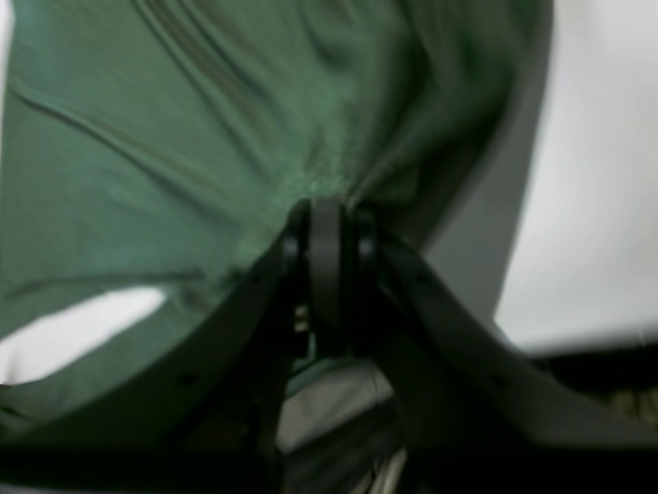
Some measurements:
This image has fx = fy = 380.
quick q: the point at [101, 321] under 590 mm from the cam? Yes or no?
Yes

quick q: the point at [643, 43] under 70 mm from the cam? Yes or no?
No

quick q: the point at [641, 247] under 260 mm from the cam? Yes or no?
Yes

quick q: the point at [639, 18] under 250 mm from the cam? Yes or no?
Yes

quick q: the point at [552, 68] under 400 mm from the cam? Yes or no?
Yes

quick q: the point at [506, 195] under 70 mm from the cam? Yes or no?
No

